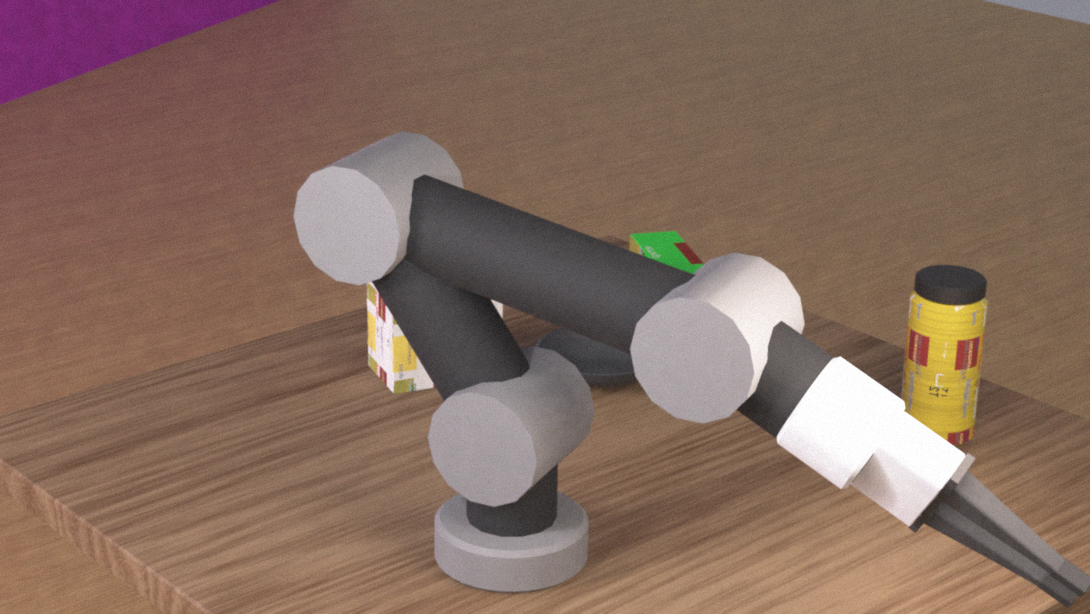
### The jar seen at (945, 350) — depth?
Roughly 1.59 m from the viewpoint.

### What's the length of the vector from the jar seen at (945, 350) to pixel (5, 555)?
It's about 1.89 m.

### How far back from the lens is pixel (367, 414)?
Its depth is about 1.68 m.

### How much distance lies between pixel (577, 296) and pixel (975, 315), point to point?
Roughly 0.43 m.

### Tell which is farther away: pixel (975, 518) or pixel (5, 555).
It's pixel (5, 555).

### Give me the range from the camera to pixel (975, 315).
Close to 1.58 m.

